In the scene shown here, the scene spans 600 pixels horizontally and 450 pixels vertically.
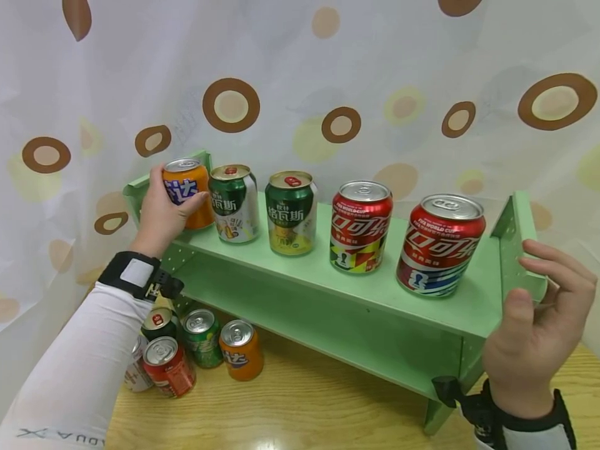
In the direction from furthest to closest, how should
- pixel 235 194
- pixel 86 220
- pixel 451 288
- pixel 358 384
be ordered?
pixel 86 220, pixel 358 384, pixel 235 194, pixel 451 288

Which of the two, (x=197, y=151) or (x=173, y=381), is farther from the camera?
(x=197, y=151)

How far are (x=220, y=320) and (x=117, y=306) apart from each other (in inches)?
8.72

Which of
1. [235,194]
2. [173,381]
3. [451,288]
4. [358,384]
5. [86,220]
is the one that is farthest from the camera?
[86,220]

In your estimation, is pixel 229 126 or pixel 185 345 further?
pixel 229 126

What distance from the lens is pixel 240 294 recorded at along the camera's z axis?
55.7 cm

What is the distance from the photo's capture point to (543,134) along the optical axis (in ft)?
1.992

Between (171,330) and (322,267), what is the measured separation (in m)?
0.308

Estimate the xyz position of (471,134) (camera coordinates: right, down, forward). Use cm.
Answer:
(33.7, -19.9, 65.8)

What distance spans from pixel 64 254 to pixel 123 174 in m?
0.213

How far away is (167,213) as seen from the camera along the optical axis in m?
0.408

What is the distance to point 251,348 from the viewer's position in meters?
0.495

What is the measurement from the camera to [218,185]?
15.44 inches

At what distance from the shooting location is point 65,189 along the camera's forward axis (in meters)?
0.554

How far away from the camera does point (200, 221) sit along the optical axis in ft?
1.564

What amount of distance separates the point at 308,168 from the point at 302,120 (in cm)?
10.5

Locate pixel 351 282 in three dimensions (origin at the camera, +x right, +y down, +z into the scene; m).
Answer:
(0.061, 0.077, 0.384)

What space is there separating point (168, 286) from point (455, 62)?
624 millimetres

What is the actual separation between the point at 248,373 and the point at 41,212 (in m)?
0.488

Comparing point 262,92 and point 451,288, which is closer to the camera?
point 451,288

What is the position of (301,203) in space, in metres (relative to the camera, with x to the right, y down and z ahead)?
(0.001, -0.029, 0.384)

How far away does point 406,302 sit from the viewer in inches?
13.93

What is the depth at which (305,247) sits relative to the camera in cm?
41.7
